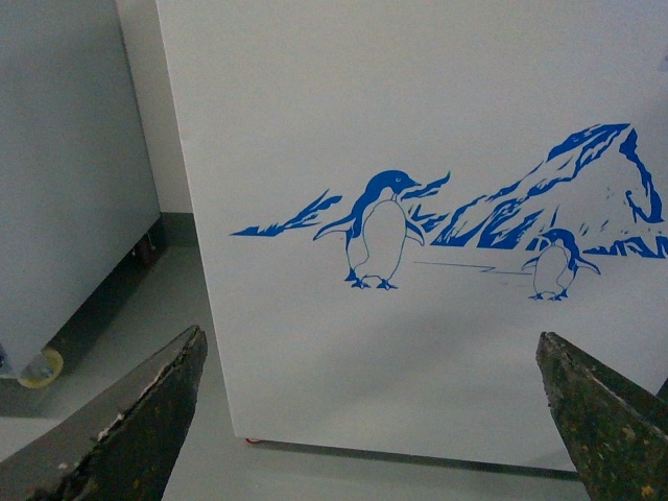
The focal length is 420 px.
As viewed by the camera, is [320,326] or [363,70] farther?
[320,326]

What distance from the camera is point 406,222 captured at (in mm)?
383

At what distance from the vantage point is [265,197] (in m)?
0.385

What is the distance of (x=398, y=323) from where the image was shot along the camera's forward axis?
44.4 cm

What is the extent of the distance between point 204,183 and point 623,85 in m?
0.354

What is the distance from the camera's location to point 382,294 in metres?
0.427

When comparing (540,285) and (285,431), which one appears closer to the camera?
(540,285)

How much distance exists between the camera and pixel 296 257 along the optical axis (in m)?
0.415

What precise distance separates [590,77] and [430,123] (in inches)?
4.81

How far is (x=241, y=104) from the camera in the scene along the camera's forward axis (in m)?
0.348

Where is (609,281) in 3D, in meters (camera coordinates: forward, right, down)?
(0.391, 0.261, 0.023)

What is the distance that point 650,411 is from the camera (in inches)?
2.81

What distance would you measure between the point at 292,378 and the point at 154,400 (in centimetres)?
44.8

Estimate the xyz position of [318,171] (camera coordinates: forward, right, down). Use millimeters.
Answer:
(367, -13, -75)

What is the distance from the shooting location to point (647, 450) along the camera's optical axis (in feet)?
0.226

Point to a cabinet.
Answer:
[63, 157]

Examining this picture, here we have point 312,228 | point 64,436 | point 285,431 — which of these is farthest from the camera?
point 285,431

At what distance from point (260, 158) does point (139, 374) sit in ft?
1.020
